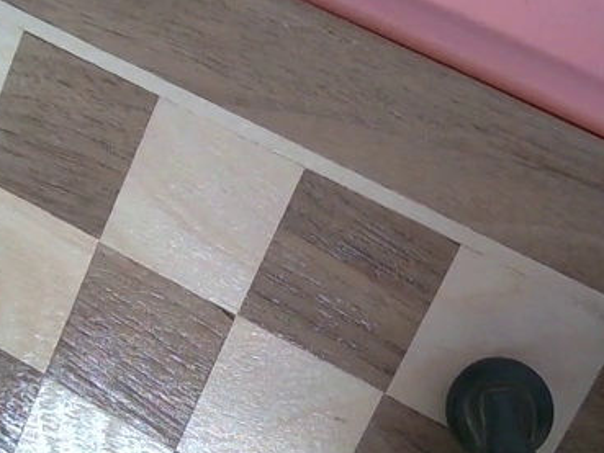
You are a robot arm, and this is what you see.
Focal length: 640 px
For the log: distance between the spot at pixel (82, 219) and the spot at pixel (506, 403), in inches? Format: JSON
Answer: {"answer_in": 3.3}
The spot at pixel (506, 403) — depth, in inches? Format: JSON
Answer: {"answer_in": 3.5}
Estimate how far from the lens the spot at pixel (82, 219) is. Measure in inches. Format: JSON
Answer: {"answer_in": 5.0}
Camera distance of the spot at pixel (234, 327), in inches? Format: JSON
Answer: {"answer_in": 4.7}
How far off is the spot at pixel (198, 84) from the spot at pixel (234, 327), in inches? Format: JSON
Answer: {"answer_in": 1.8}
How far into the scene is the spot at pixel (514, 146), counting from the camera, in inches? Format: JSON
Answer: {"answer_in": 4.2}
